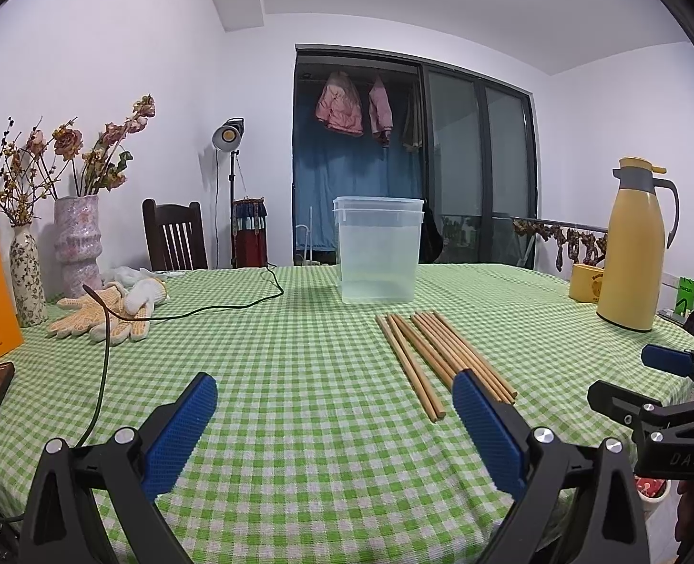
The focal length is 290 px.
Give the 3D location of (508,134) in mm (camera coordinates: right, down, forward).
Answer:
(1596, -1449, 2292)

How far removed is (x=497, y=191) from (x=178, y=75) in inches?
104.52

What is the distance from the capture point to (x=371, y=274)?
48.7 centimetres

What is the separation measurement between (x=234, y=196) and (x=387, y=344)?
1816 millimetres

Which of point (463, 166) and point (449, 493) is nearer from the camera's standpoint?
point (449, 493)

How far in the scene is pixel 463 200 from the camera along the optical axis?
7.879ft

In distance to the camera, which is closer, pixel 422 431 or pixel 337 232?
pixel 422 431

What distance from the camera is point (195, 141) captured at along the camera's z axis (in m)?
1.467

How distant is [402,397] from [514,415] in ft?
0.539

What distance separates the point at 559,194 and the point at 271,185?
2.747m

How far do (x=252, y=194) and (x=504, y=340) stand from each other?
1.927 metres

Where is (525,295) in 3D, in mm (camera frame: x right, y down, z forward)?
(385, 25, 548)

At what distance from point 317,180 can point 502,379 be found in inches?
130.25

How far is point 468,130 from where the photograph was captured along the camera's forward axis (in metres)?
2.246

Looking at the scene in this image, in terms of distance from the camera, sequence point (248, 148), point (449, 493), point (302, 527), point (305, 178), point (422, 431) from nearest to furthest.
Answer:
1. point (302, 527)
2. point (449, 493)
3. point (422, 431)
4. point (248, 148)
5. point (305, 178)

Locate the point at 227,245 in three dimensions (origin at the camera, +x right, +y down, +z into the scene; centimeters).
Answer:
(-81.0, -25.5, 187.0)

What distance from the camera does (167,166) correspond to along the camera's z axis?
1.135 m

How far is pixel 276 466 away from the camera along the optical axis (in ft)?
0.497

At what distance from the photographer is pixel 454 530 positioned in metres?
0.102

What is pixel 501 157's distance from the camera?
2334mm

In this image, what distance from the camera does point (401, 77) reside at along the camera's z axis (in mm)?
2385

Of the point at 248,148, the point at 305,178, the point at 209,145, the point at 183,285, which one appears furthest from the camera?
the point at 305,178
